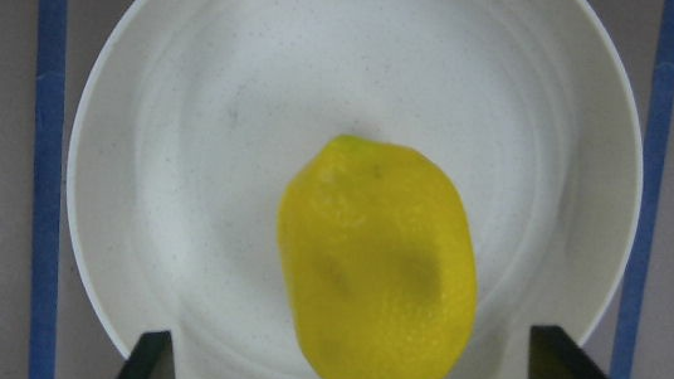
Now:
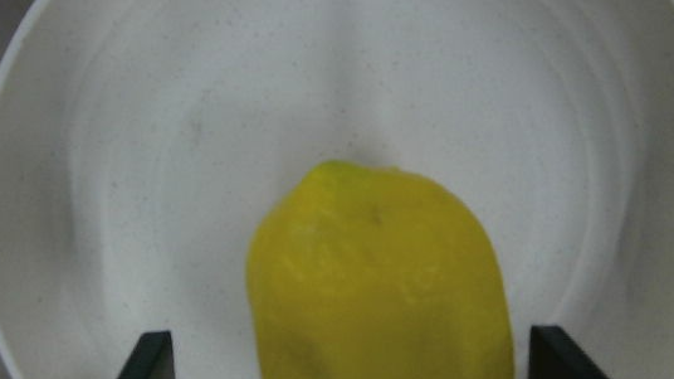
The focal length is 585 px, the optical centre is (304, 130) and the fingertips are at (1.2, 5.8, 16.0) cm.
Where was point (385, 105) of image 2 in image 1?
[380, 99]
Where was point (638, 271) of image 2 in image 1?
[574, 229]
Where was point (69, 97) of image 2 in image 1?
[138, 90]
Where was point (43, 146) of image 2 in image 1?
[117, 128]
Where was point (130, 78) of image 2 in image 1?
[183, 76]
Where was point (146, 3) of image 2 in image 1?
[198, 18]
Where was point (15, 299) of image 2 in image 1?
[94, 244]
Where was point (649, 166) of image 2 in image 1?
[581, 147]
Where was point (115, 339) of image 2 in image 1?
[165, 283]
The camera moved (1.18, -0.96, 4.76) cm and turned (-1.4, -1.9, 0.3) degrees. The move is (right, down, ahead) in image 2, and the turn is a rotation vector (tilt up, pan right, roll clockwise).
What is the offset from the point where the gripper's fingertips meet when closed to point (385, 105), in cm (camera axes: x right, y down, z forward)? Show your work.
Match in image 1: (380, 99)
Lens distortion: small
Corrected for the turn = (380, 99) rotated by (1.4, 1.9, -0.3) degrees = (400, 84)
Parallax in y = 84 - 105 = -21 px
Pixels from centre = 84 - 130 = -46 px
Depth = (focal length × move down - pixels from centre × move ahead) / parallax = (585 × (-0.96) - (-46) × 4.76) / (-21) = (-561.6 - (-218.96)) / (-21) = -342.64 / (-21) = 16.3 cm
Right of the camera = (x - centre x) × depth / focal length = (385 - 304) × 16.3 / 585 = 2.3 cm
Down from the camera = (y - centre y) × depth / focal length = (105 - 130) × 16.3 / 585 = -0.7 cm
Offset = (right, down, depth) - fingertips = (2.3, -0.7, 16.3) - (1.2, 5.8, 16.0) = (1.1, -6.5, 0.3) cm
Between the fingers? no
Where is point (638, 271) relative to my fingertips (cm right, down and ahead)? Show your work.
Match in image 1: (574, 229)
Lens distortion: small
Corrected for the turn = (574, 229) rotated by (1.4, 1.9, -0.3) degrees = (597, 214)
Parallax in y = 214 - 271 = -57 px
Pixels from centre = 214 - 130 = 84 px
Depth = (focal length × move down - pixels from centre × move ahead) / parallax = (585 × (-0.96) - 84 × 4.76) / (-57) = (-561.6 - 399.84) / (-57) = -961.44 / (-57) = 16.9 cm
Right of the camera = (x - centre x) × depth / focal length = (638 - 304) × 16.9 / 585 = 9.6 cm
Down from the camera = (y - centre y) × depth / focal length = (271 - 130) × 16.9 / 585 = 4.1 cm
Offset = (right, down, depth) - fingertips = (9.6, 4.1, 16.9) - (1.2, 5.8, 16.0) = (8.4, -1.7, 0.9) cm
Between the fingers? no
